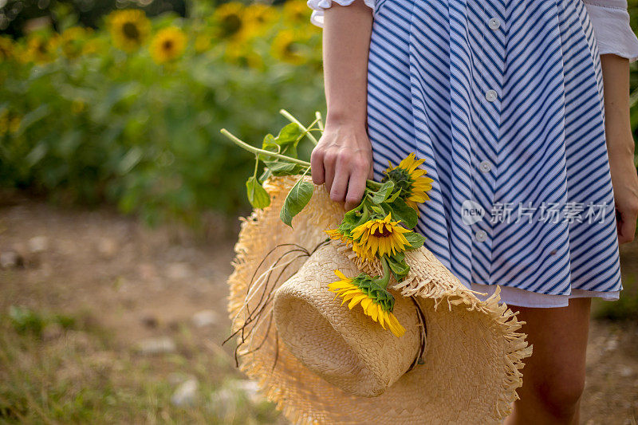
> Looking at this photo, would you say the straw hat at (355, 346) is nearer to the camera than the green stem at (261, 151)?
Yes.
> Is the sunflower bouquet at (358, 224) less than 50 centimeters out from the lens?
No.
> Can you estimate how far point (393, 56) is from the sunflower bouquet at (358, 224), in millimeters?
203
